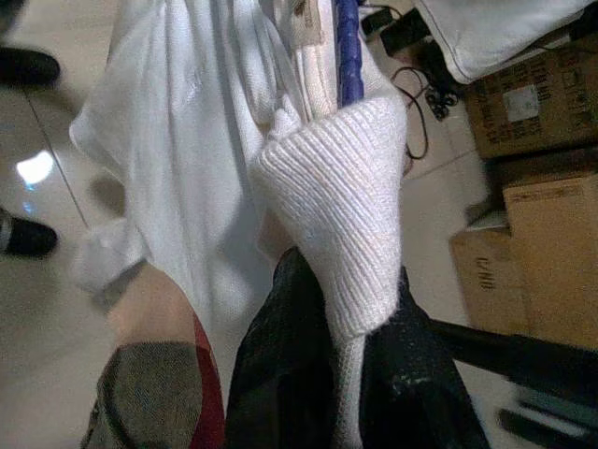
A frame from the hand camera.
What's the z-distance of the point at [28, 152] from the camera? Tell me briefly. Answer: The camera is 68.2 centimeters from the point at [28, 152].
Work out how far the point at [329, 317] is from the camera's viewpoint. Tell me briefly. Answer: The camera is 6.1 centimeters from the point at [329, 317].
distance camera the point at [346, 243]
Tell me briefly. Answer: 5.9 centimeters from the camera.
